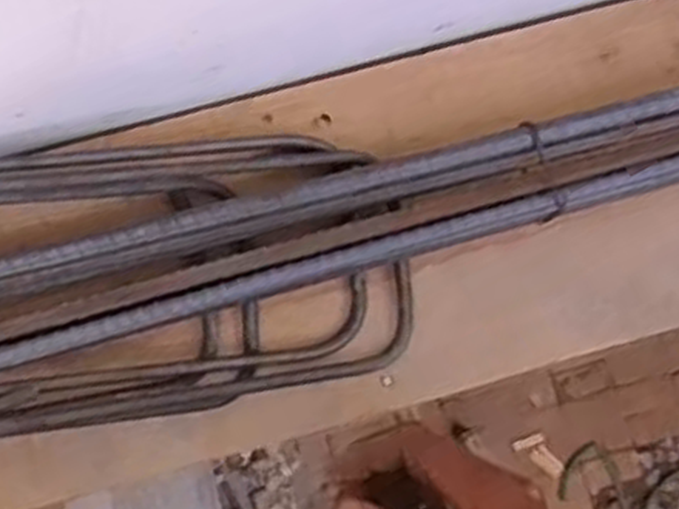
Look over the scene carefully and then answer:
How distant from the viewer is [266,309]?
53.6 cm

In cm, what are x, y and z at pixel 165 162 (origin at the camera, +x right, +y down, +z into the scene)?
(-8.8, -4.6, 49.5)

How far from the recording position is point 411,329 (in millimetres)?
540

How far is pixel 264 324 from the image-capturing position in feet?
1.749

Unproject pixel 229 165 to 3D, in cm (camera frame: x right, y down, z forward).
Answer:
(-5.7, -4.6, 50.6)

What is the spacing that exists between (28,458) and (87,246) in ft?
0.399

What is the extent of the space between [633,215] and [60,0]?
1.117 feet

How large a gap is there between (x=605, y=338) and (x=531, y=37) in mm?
164

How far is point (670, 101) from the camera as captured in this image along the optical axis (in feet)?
1.681

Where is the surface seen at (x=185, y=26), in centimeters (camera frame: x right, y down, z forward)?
(-6.3, -9.2, 39.5)

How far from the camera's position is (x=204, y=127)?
0.529 m

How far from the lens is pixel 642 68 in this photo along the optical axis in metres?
0.565

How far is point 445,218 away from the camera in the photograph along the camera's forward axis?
50.6 centimetres

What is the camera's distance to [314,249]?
19.66 inches

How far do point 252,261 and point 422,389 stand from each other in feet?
0.389

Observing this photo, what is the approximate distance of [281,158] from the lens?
0.507 m
